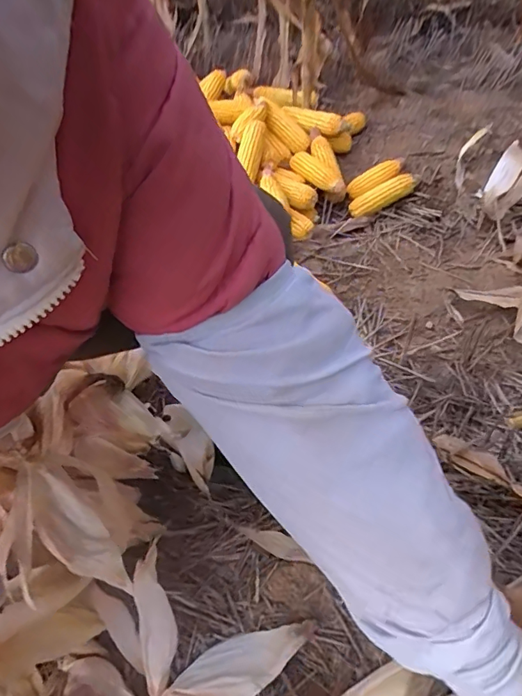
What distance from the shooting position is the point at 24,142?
0.509 feet

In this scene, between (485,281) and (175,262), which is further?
(485,281)

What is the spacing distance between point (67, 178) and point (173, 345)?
12.5 centimetres

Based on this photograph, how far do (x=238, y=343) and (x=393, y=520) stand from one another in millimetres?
160

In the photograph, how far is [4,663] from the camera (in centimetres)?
44.9

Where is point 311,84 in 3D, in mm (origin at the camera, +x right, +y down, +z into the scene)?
(132, -683, 1239)

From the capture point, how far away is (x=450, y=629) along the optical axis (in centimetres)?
34.0

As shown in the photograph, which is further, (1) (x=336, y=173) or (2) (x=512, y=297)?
(1) (x=336, y=173)

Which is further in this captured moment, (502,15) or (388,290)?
(502,15)

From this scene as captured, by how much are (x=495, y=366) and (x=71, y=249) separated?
0.803 metres

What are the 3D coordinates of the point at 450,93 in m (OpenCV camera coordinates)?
(0.571, -0.770, 1.445)

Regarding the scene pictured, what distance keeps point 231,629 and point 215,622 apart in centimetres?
2.2

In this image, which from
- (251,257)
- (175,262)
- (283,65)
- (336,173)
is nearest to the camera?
(175,262)

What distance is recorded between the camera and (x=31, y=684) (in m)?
0.450

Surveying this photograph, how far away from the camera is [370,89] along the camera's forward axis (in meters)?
1.404

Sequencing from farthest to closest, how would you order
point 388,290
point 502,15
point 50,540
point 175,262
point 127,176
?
1. point 502,15
2. point 388,290
3. point 50,540
4. point 175,262
5. point 127,176

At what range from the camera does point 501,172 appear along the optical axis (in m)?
1.160

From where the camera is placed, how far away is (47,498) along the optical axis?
55.2 cm

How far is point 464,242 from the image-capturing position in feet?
3.498

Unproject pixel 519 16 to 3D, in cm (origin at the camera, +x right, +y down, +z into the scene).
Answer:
(96.6, -123.6, 178.7)

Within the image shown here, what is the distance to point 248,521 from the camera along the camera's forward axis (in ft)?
2.227

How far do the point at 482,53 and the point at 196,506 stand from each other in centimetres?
176.0

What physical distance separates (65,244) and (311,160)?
105.6cm
